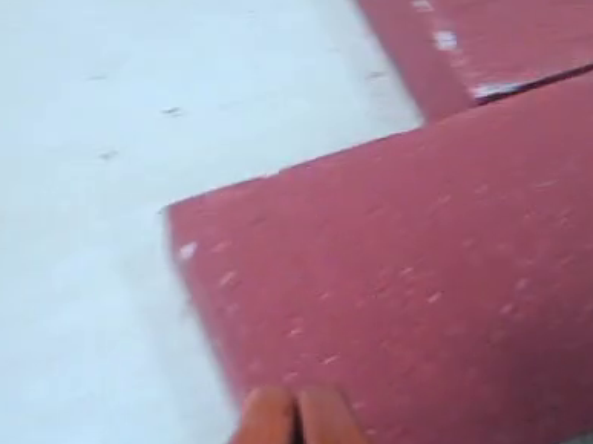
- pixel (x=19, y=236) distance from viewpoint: 294 millimeters
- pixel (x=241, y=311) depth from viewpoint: 244 millimeters
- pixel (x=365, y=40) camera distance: 357 millimeters
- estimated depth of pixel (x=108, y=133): 317 millimeters
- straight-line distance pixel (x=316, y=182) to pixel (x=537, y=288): 84 millimeters
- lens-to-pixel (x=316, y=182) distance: 265 millimeters
